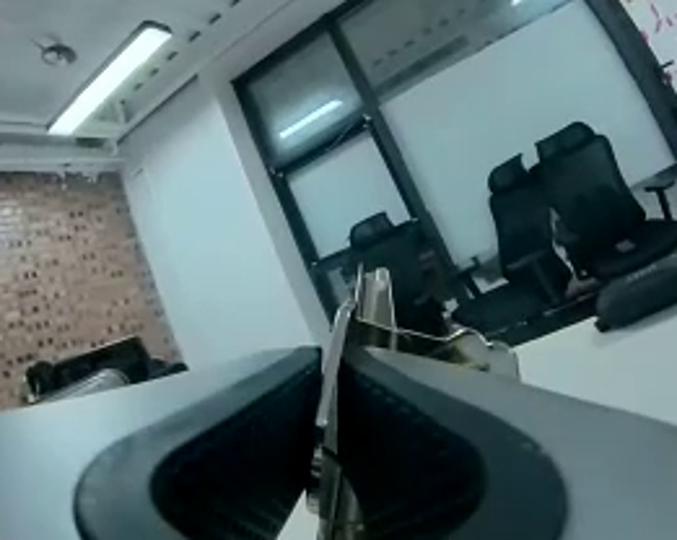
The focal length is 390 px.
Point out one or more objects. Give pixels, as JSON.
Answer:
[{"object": "strip", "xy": [330, 382]}]

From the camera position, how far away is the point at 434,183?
8.008ft

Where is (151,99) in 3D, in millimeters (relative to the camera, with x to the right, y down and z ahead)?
(-1521, -1299, 2739)

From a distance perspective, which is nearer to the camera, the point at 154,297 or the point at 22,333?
the point at 22,333

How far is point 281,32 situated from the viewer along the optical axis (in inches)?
96.71

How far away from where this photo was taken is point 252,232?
2679 mm

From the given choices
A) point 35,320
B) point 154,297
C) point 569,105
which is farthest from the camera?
point 154,297

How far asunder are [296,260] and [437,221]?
39.71 inches

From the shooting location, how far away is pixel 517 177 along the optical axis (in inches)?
80.70

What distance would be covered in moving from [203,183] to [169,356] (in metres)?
1.454

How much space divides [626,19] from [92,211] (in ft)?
13.359

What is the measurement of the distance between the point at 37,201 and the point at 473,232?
3.115m

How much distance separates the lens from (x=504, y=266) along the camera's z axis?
2.218m

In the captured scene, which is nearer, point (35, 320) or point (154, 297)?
point (35, 320)

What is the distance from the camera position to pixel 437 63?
2.250 metres

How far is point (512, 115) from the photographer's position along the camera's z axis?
2157 mm

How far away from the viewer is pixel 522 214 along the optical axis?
2.078 meters

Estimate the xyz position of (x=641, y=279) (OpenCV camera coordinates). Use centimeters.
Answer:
(44.2, 3.7, 50.8)
